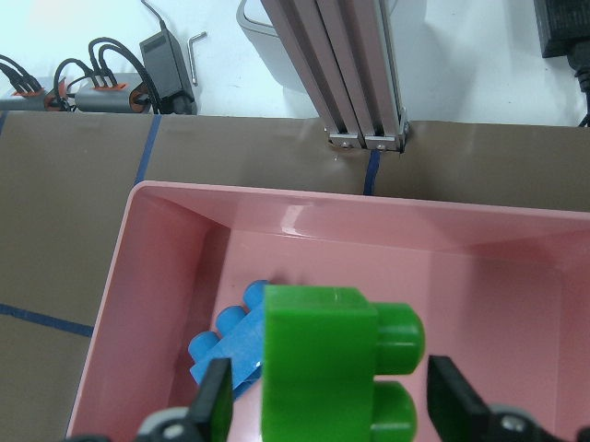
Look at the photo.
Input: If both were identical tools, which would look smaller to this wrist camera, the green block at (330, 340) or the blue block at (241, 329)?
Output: the blue block
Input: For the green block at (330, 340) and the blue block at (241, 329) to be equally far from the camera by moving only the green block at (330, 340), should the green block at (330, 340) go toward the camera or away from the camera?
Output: away from the camera
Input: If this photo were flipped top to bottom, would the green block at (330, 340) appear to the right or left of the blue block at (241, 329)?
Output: right
